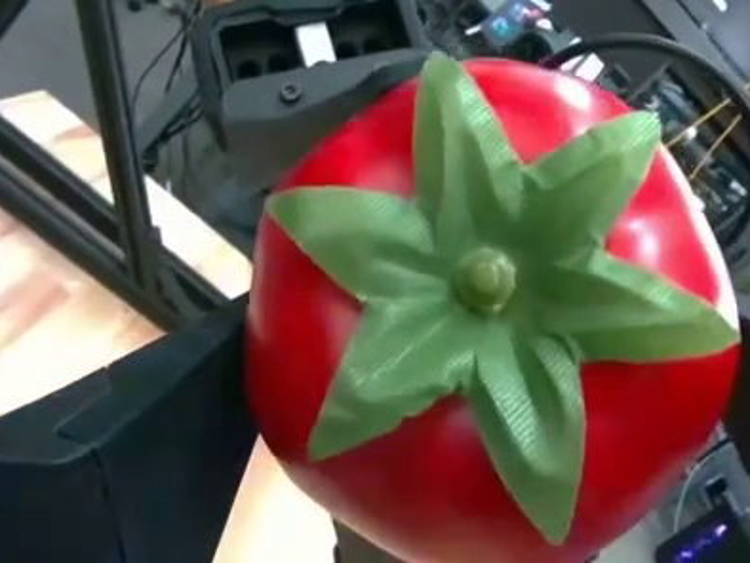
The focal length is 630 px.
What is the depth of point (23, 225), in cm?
50.5
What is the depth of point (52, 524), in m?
0.05
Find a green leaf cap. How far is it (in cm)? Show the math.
Position in the image: (486, 290)
Edge pixels: (271, 213), (682, 357)
Size in pixels = √((682 − 271)² + (357 − 213)²) = 435 px
True size ≈ 5.3 cm
Depth = focal length × true size ÷ size in pixels = 630 × 5.3 ÷ 435 = 7.7 cm
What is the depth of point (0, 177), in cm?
50.0
